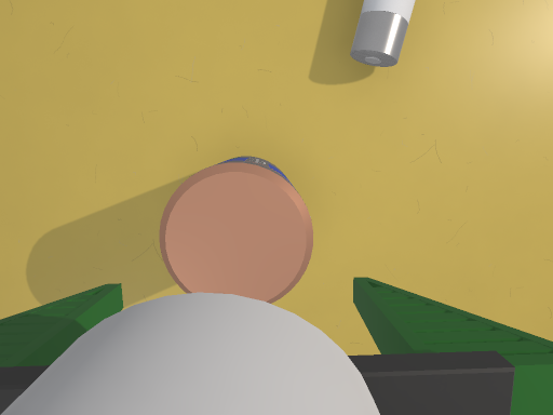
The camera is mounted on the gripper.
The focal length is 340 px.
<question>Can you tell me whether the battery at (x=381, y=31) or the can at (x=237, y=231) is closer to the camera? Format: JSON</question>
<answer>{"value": "can"}</answer>
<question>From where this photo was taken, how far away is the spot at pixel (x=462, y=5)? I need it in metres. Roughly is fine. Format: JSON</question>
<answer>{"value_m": 0.25}</answer>
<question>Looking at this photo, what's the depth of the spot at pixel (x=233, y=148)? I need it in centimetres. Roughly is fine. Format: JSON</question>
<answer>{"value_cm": 26}</answer>
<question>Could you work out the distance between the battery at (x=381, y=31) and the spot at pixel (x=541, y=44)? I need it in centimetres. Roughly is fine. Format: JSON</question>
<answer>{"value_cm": 14}</answer>
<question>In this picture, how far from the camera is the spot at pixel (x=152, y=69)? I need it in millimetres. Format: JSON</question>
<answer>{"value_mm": 247}</answer>
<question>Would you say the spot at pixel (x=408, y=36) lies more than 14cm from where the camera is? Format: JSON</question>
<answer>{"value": true}</answer>
